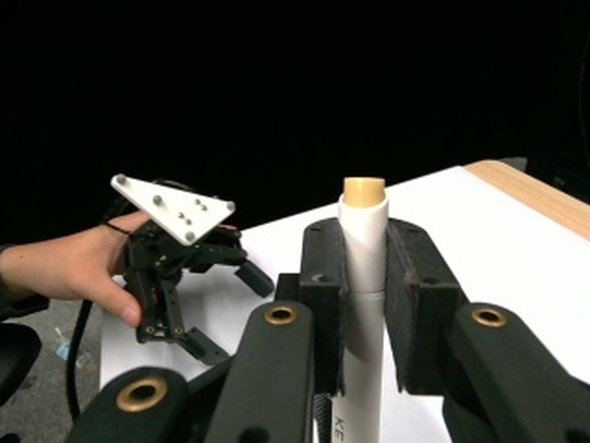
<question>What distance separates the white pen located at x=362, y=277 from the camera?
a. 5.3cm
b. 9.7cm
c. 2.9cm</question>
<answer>b. 9.7cm</answer>
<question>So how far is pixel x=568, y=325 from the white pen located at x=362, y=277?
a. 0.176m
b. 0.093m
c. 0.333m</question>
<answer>c. 0.333m</answer>
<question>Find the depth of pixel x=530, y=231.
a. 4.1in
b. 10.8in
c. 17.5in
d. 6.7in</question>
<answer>c. 17.5in</answer>
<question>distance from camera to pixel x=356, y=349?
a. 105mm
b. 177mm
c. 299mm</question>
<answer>a. 105mm</answer>
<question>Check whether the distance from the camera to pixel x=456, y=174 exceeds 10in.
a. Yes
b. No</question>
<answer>a. Yes</answer>
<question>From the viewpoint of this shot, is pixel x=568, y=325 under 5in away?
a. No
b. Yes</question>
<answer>a. No</answer>
